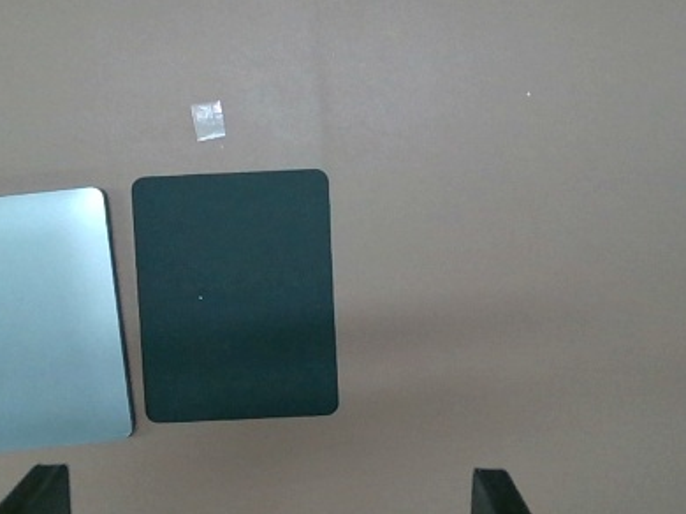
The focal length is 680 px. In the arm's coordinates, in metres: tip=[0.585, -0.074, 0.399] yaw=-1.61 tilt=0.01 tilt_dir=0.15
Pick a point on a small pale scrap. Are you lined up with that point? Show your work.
Small pale scrap: pixel (206, 113)
Going straight down, the gripper lands at: (304, 261)
Error right in the picture: about -0.078 m
Error up in the picture: about 0.124 m
Picture right, in the arm's axes = (cos(yaw), sin(yaw)) = (cos(-1.61), sin(-1.61)) = (-0.039, -0.999)
Picture up, in the arm's axes = (-sin(yaw), cos(yaw)) = (0.999, -0.039)
Move = error right * picture right + error up * picture up = -0.078 * (-0.039, -0.999) + 0.124 * (0.999, -0.039) = (0.127, 0.073) m
Target = tip + move = (0.585, -0.074) + (0.127, 0.073) = (0.712, -0.001) m
Length of the move = sqrt(0.127^2 + 0.073^2) = 0.146 m
Lined up (within 0.02 m)? 0.146 >= 0.02, so no
